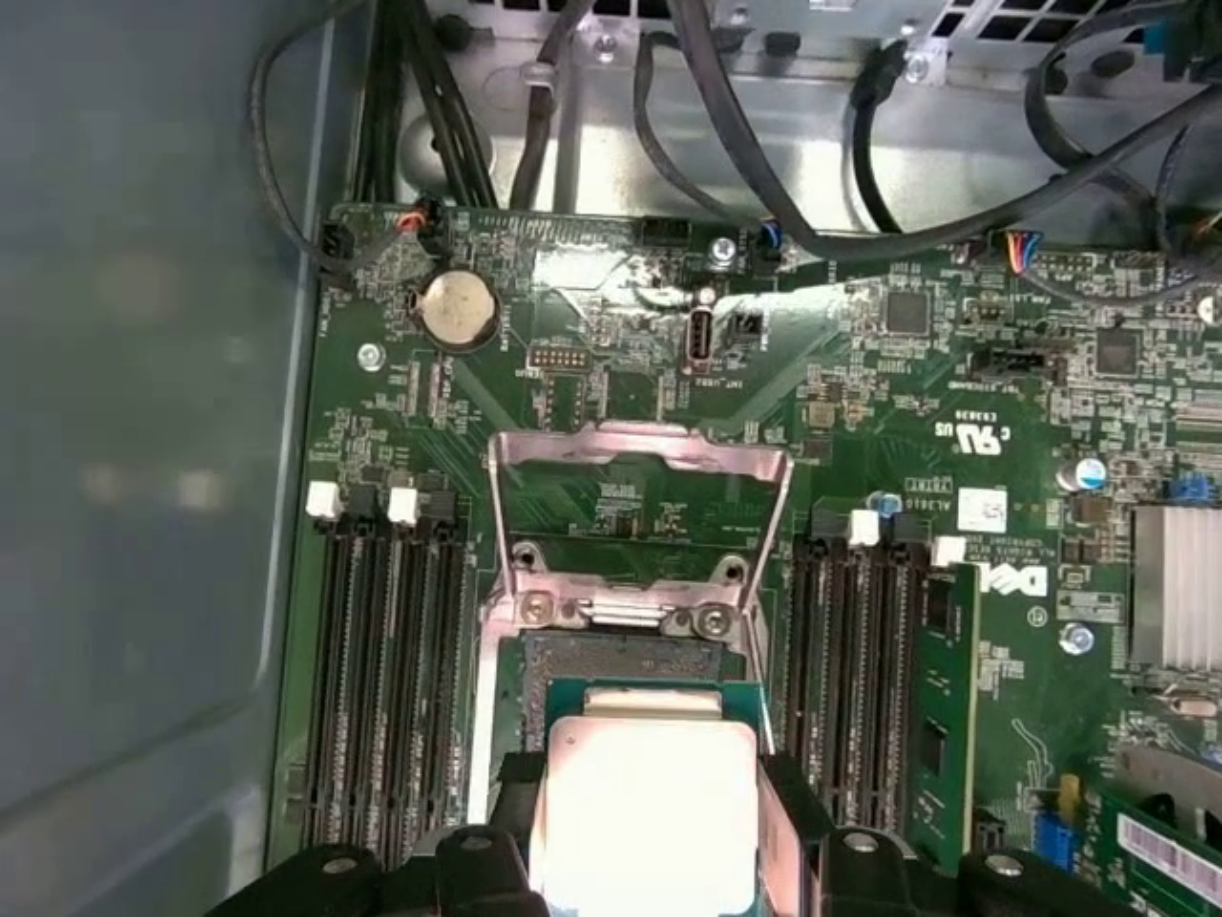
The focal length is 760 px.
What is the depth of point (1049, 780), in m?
0.198
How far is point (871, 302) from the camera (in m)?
0.208
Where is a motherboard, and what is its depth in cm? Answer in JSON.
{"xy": [923, 610], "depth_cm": 19.4}
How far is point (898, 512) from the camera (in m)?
0.189
